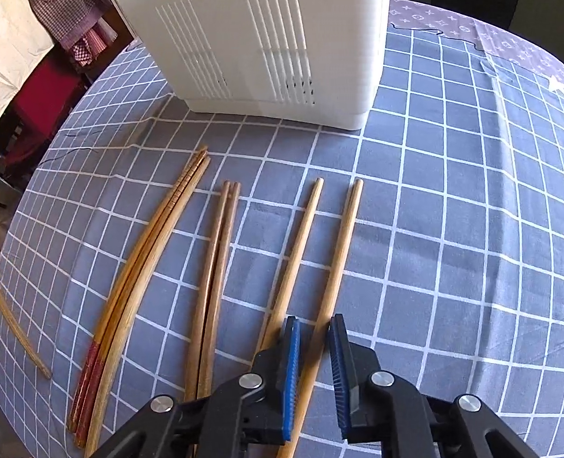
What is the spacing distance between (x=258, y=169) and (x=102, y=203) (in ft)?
0.412

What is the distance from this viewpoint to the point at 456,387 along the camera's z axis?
100mm

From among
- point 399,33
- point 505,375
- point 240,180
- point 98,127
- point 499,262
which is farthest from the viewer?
point 98,127

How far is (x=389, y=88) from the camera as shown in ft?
0.570

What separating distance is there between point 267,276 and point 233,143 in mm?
90

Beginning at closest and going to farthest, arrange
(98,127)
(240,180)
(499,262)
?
(499,262) → (240,180) → (98,127)

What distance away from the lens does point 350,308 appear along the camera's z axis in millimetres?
126

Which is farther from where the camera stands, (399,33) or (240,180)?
(399,33)

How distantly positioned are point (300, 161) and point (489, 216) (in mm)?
112

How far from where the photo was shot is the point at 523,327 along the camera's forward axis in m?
0.101

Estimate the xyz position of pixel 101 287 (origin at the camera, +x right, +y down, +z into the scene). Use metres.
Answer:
(-0.121, 0.035, 0.159)

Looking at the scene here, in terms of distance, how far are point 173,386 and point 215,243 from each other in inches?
3.17

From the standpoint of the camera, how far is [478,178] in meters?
0.136

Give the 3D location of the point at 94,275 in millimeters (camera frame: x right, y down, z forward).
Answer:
(-131, 28, 164)

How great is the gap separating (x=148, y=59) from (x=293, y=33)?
0.255 m

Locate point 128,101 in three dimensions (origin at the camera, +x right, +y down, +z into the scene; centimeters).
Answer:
(-15.5, -12.9, 23.4)

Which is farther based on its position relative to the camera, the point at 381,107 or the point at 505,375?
the point at 381,107

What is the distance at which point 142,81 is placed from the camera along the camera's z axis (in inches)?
9.62

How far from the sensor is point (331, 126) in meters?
0.164

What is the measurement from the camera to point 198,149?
0.598ft

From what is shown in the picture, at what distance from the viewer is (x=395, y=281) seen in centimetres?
12.6

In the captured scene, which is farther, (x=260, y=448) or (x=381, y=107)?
(x=381, y=107)

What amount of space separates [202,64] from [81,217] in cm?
14.8
